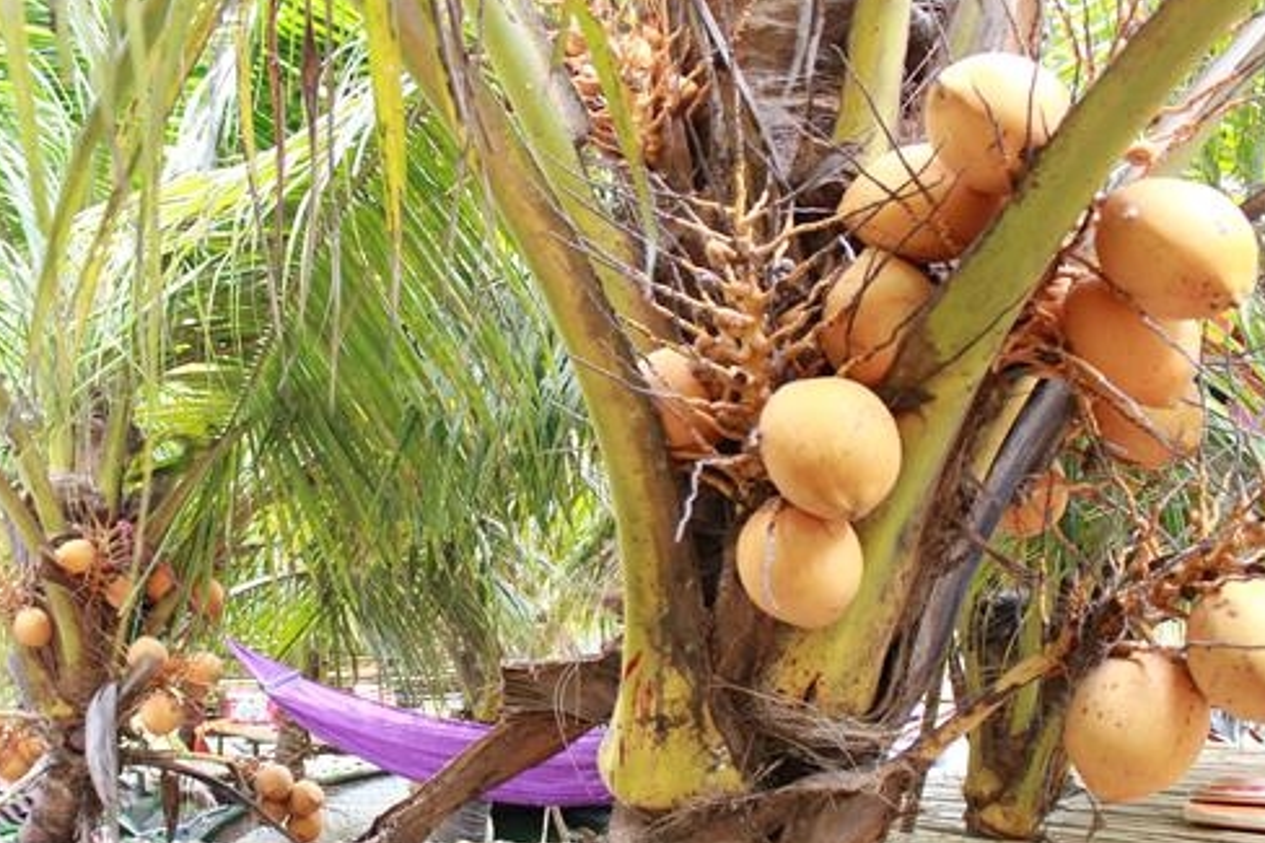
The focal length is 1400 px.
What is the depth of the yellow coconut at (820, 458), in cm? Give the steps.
Edges: (757, 448), (902, 448)
Real span ≈ 10.0 cm
Span in pixels = 902 - 757 = 145 px
Distance from the camera = focal length × real span / span in pixels = 1400 × 10.0 / 145 = 96.6 cm
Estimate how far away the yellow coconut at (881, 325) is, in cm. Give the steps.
Edges: (901, 259), (838, 374)
Real span ≈ 9.5 cm
Span in pixels = √((901 - 838)² + (374 - 259)²) = 131 px
Distance from the camera = focal length × real span / span in pixels = 1400 × 9.5 / 131 = 101.5 cm
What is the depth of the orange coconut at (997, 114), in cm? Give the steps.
Edges: (1044, 66), (955, 177)
Real span ≈ 9.5 cm
Span in pixels = √((1044 - 955)² + (177 - 66)²) = 142 px
Distance from the camera = focal length × real span / span in pixels = 1400 × 9.5 / 142 = 93.7 cm
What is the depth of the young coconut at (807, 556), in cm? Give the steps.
Edges: (797, 508), (798, 629)
Real span ≈ 8.7 cm
Span in pixels = √((798 - 797)² + (629 - 508)²) = 121 px
Distance from the camera = focal length × real span / span in pixels = 1400 × 8.7 / 121 = 100.7 cm
